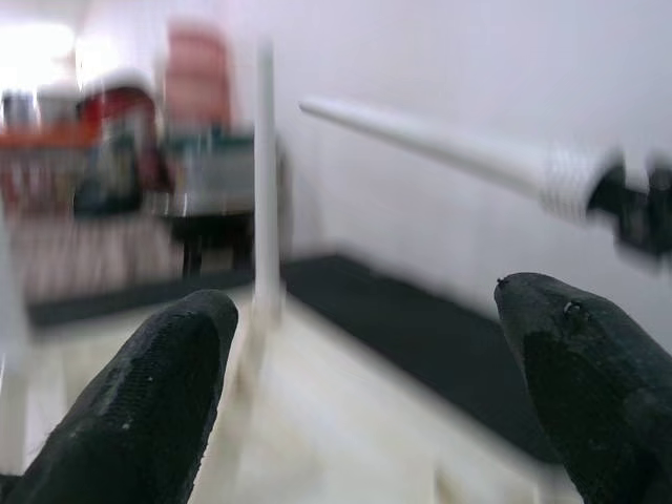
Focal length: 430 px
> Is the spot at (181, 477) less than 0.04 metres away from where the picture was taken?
no
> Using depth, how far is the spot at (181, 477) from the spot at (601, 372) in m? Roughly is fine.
0.07
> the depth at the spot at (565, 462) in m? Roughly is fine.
0.08
